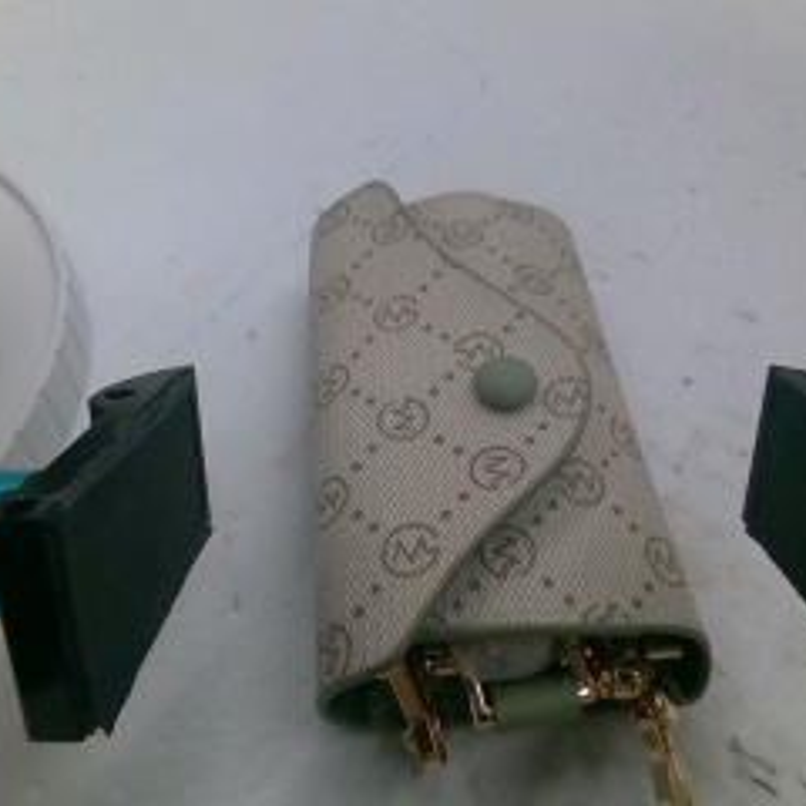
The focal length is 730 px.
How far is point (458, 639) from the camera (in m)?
0.103
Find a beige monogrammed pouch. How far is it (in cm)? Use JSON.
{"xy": [508, 619], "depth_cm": 9.9}
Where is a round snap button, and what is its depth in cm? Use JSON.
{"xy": [505, 377], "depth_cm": 11.4}
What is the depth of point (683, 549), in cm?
14.0
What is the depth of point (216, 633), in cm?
12.2
